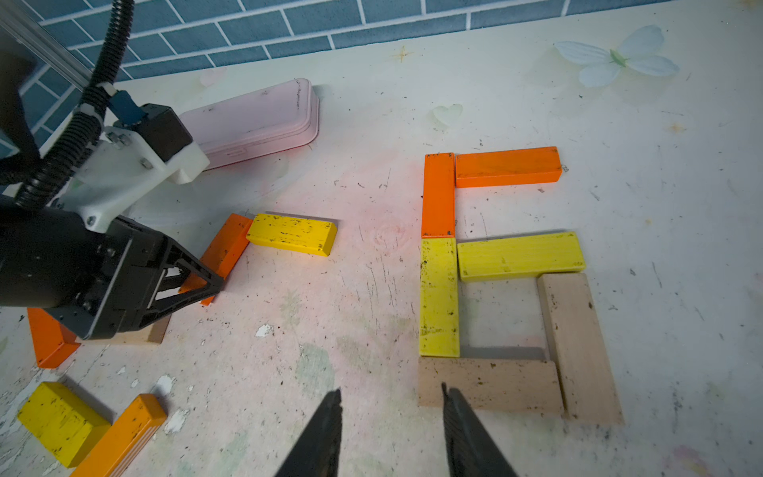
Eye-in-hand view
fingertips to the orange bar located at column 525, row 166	126 millimetres right, then 41 millimetres up, then 187 millimetres forward
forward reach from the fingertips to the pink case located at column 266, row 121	287 millimetres
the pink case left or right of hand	Left
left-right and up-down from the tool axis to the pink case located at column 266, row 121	146 millimetres left, then 70 millimetres up
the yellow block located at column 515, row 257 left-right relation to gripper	Right
